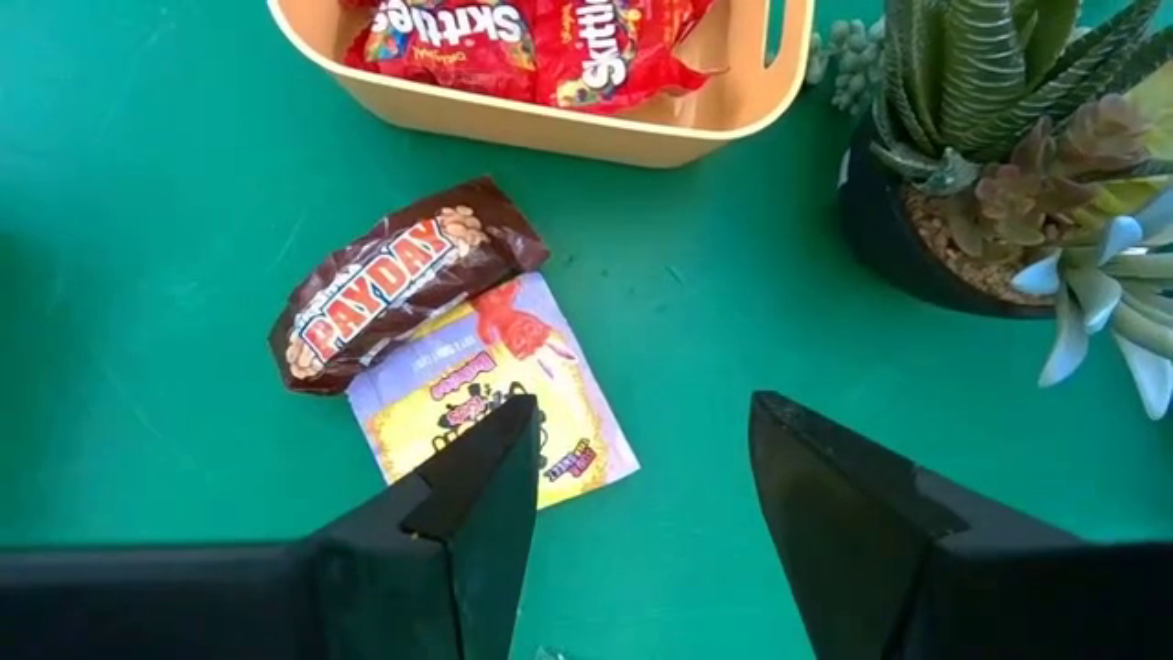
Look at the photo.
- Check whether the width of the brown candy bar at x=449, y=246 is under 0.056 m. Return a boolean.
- True
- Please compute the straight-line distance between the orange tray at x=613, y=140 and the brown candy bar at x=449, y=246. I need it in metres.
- About 0.063 m apart.
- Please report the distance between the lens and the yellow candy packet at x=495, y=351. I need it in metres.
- Depth: 0.212 m.
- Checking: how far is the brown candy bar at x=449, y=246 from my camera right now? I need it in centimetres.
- 19.6 cm or so.
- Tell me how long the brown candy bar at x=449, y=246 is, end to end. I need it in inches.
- About 3.7 in.
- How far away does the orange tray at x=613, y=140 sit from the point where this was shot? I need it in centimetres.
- Its depth is about 18.3 cm.
